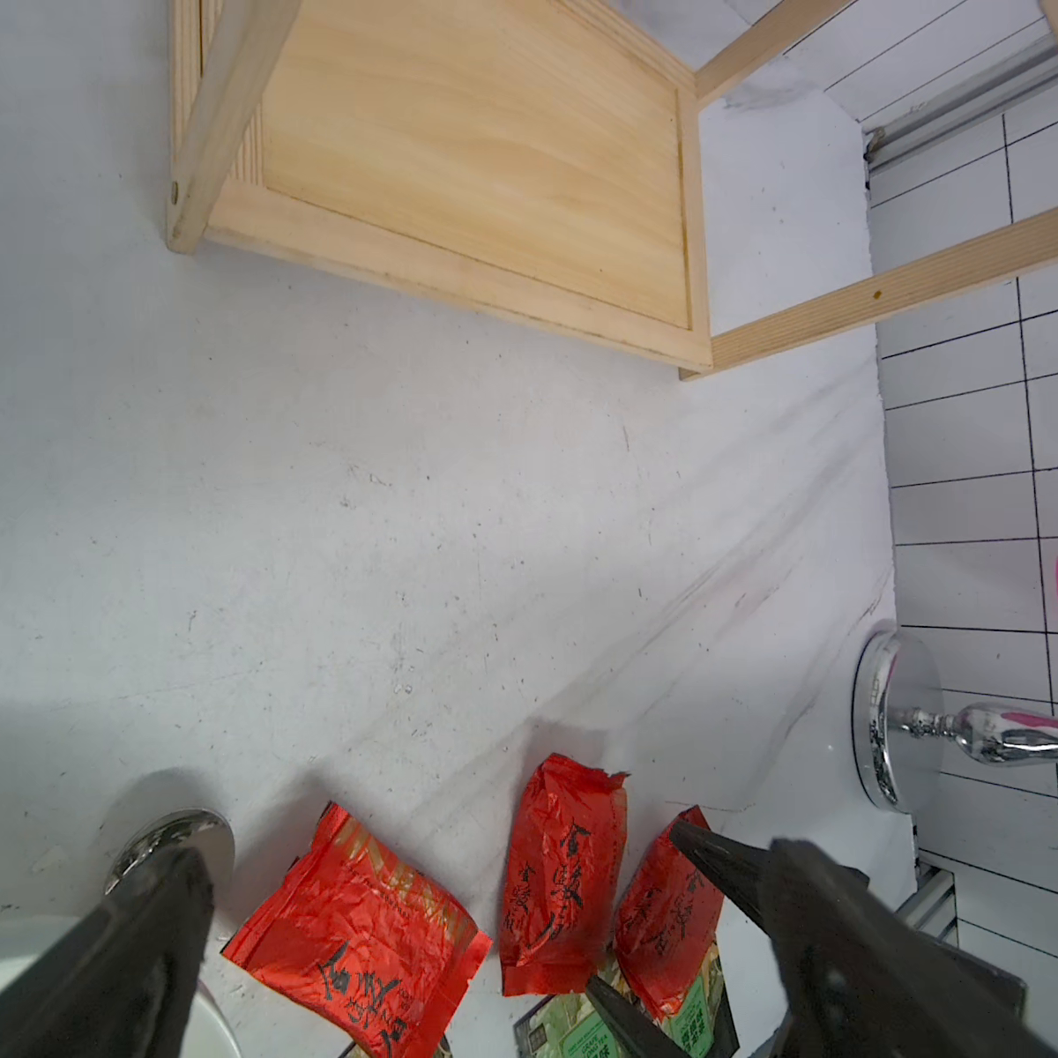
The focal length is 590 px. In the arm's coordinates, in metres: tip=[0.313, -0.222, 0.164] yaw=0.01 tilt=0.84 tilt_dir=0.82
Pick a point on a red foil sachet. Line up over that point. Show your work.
Red foil sachet: pixel (672, 905)
Going straight down, the gripper lands at: (219, 720)
Offset right in the picture ≈ 0.223 m
Offset up in the picture ≈ -0.111 m
Picture right, in the arm's axes = (cos(yaw), sin(yaw)) = (cos(0.01), sin(0.01)) = (1.000, 0.010)
Picture up, in the arm's axes = (-sin(yaw), cos(yaw)) = (-0.010, 1.000)
Move = offset right × picture right + offset up × picture up = 0.223 × (1.000, 0.010) + (-0.111) × (-0.010, 1.000) = (0.224, -0.109) m
New position = tip + move = (0.313, -0.222) + (0.224, -0.109) = (0.537, -0.331) m
Distance to move = √(0.224² + (-0.109)²) = 0.249 m
Lined up before moving (within 0.02 m)? 0.249 ≥ 0.02, so no
